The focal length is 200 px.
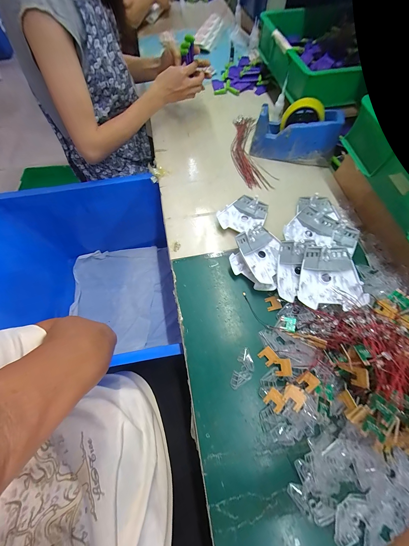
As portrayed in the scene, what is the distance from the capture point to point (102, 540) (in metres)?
0.248

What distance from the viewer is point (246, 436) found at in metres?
0.307

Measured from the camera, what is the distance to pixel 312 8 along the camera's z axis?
0.592 meters

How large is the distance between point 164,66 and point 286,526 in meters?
0.935

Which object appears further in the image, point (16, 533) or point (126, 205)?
point (126, 205)

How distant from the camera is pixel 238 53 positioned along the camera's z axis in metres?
0.739

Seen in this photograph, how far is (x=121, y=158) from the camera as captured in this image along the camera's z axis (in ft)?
2.053

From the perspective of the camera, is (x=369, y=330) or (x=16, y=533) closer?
(x=16, y=533)

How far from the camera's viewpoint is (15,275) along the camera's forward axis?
2.344 feet

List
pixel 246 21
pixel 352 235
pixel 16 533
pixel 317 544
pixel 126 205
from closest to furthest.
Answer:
pixel 16 533
pixel 317 544
pixel 352 235
pixel 126 205
pixel 246 21

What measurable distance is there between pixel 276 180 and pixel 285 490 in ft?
1.872

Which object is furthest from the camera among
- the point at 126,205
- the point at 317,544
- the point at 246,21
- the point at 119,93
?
the point at 246,21

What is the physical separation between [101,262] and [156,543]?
0.791 metres

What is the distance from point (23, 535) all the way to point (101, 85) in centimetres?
73.6

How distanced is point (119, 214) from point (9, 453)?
723 mm

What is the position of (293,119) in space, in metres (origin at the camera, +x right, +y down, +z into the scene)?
(0.207, -0.359, 0.479)

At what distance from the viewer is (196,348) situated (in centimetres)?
36.0

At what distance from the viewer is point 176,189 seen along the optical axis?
0.515m

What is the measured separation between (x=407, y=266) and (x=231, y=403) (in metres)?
0.397

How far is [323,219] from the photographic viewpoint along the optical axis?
0.423 meters

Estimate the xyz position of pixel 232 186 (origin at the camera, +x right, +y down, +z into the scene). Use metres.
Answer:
(0.069, -0.212, 0.504)

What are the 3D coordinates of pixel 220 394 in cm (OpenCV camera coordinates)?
(2.6, 19.5, 32.9)
